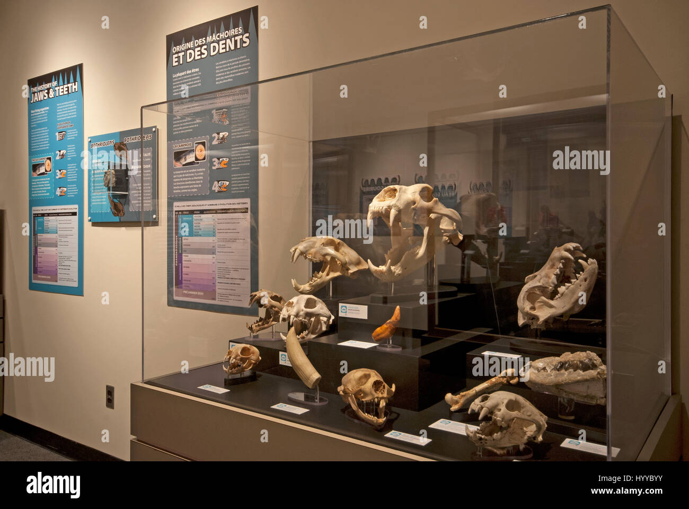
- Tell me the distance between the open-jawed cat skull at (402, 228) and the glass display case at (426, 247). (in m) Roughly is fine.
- 0.11 m
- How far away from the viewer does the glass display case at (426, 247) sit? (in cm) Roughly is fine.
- 236 cm
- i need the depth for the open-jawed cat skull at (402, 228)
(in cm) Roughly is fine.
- 241 cm
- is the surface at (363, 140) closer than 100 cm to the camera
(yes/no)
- no
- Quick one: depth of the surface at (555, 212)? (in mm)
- 2106 mm
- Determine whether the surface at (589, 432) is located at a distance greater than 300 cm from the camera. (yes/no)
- no
